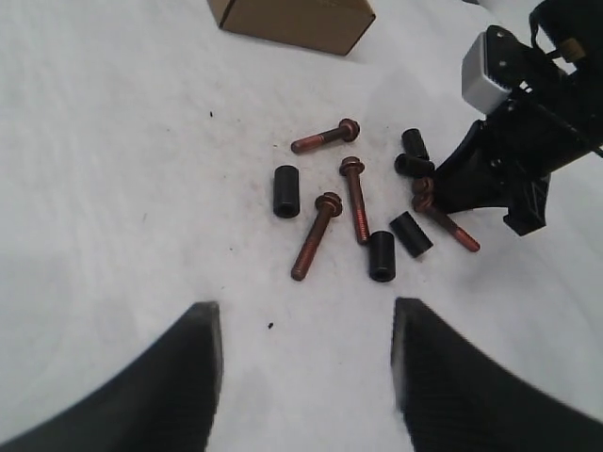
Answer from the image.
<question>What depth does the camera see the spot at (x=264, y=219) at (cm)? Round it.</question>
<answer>Approximately 30 centimeters.</answer>
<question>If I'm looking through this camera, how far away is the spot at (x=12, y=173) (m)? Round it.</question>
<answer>Approximately 0.23 meters.</answer>
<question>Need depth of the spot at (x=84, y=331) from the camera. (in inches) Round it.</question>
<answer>Approximately 8 inches.</answer>
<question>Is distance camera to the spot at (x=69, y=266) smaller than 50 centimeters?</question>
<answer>Yes.</answer>
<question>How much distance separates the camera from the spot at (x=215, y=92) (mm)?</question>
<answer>Approximately 346 millimeters.</answer>
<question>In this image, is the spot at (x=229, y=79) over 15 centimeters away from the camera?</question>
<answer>Yes.</answer>
